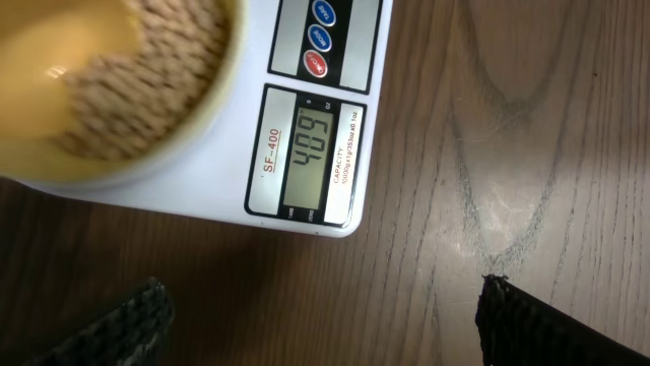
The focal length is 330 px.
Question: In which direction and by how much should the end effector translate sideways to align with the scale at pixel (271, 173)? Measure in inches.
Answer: 1.1 in to the left.

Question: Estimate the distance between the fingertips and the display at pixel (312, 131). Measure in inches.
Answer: 4.0 in.

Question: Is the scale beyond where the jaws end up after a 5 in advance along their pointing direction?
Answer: No.

